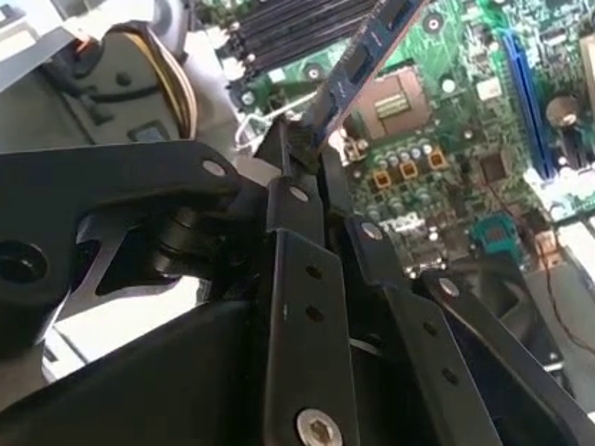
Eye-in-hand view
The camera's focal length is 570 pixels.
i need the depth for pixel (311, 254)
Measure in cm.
9.6 cm

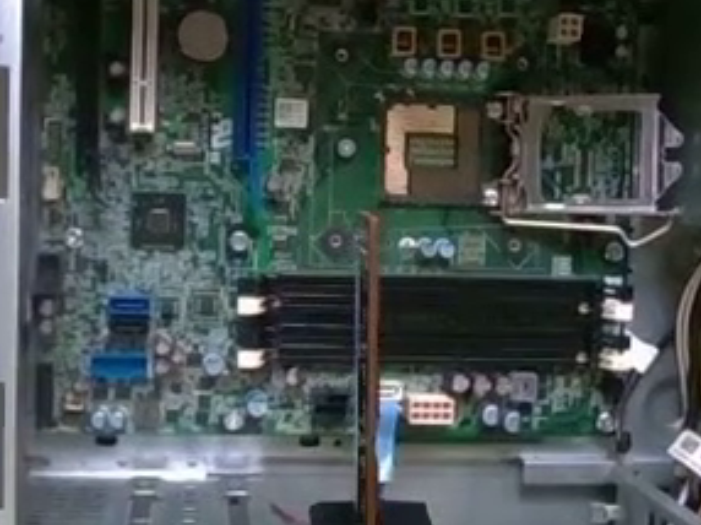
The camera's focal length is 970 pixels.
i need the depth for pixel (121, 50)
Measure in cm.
37.3 cm

